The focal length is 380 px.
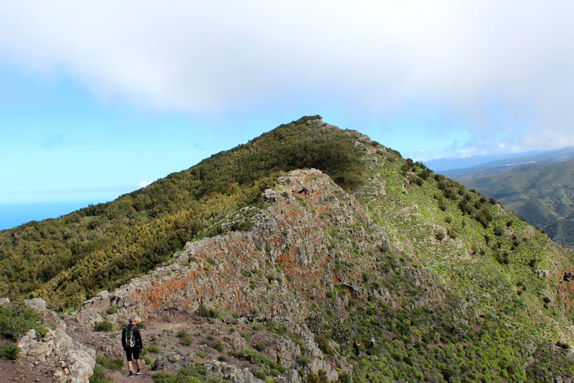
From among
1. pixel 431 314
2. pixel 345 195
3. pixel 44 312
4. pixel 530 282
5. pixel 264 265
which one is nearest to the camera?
pixel 44 312

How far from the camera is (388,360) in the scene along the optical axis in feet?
59.5

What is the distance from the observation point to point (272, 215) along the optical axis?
2089 cm

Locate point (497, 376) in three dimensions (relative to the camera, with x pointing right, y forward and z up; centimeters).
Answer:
(1184, 2133, -1051)

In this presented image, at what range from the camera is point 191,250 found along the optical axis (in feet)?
55.6

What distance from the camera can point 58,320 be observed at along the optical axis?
9.57 m

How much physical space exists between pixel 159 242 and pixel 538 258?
3482cm

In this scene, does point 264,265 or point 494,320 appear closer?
point 264,265

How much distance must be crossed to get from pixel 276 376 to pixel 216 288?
550 centimetres

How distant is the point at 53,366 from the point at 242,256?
11.5 meters

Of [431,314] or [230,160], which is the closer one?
[431,314]

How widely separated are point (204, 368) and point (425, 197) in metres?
31.8

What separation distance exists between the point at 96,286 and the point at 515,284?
32146 millimetres

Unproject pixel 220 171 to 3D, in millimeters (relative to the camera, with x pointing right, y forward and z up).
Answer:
(-7434, 41128, 2057)

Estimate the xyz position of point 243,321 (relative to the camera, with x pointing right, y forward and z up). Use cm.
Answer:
(-189, 1561, -561)

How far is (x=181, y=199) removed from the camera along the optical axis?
114 ft

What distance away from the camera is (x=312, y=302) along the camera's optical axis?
767 inches

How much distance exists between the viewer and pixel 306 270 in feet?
67.0

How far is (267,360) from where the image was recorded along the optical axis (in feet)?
41.0

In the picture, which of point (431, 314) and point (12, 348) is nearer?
point (12, 348)

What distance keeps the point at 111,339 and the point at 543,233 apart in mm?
46773

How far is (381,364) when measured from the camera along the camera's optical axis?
17.6 metres

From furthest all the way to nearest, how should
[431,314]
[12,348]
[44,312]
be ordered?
[431,314], [44,312], [12,348]
